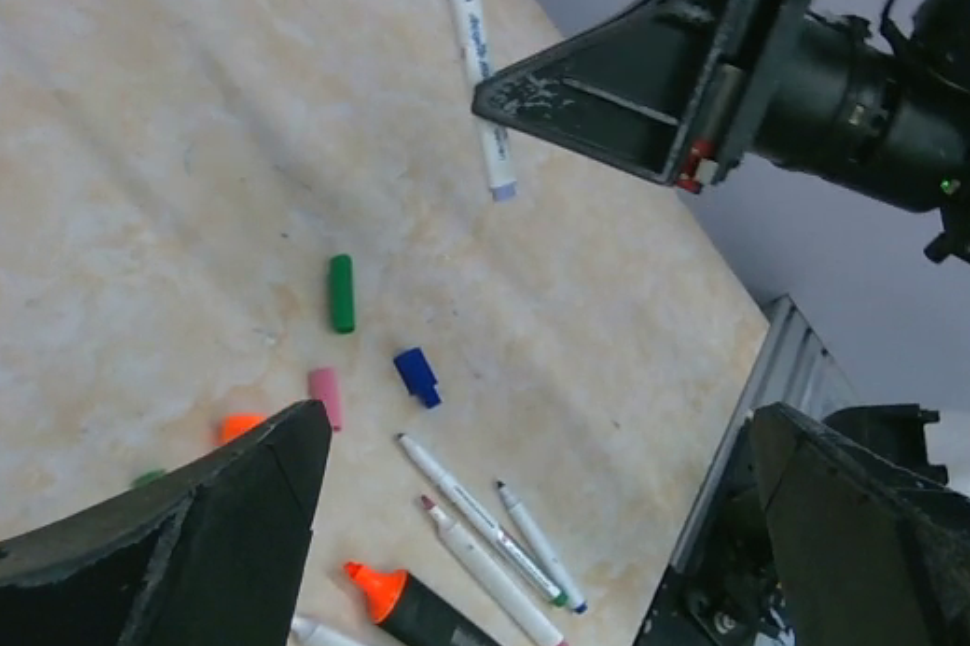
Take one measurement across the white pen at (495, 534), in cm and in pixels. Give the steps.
True size ≈ 13.0 cm
Endpoints: (397, 436), (565, 604)
Size in pixels = √((565 - 397)² + (604 - 436)²) = 238 px
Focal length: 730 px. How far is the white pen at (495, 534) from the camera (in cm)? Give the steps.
Depth = focal length · true size / size in pixels = 730 · 13.0 / 238 = 39.9 cm
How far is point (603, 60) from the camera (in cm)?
27.5
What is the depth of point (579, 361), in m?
0.501
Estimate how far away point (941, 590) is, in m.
0.077
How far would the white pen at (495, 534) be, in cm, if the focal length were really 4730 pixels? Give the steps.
Depth = focal length · true size / size in pixels = 4730 · 13.0 / 238 = 258.4 cm
